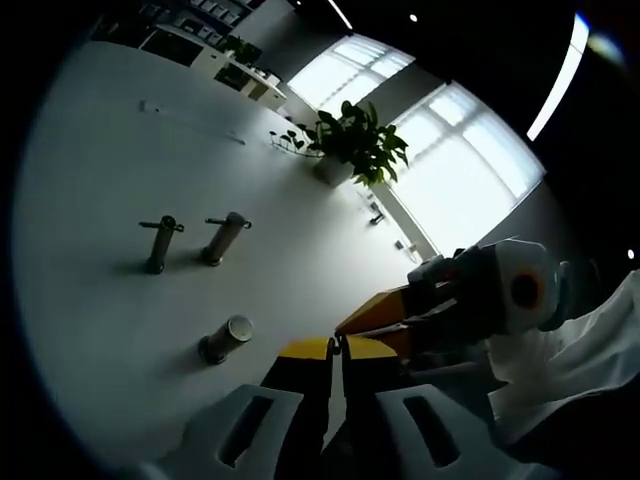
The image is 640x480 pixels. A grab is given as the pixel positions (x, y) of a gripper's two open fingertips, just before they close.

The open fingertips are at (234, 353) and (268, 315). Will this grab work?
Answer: No

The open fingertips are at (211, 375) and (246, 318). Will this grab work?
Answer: Yes

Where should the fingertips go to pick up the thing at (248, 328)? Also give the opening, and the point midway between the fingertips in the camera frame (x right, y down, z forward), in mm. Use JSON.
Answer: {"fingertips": [[218, 315], [230, 366]], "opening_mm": 42, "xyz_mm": [-83, 72, 134]}

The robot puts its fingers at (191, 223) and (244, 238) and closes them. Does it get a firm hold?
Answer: Yes

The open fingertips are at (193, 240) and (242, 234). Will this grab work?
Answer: Yes

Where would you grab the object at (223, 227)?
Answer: [[182, 235], [251, 238]]

